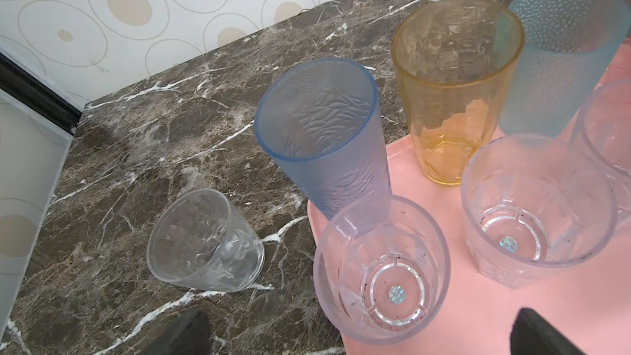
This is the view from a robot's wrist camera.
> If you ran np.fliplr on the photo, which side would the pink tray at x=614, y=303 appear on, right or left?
left
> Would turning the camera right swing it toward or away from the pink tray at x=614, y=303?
toward
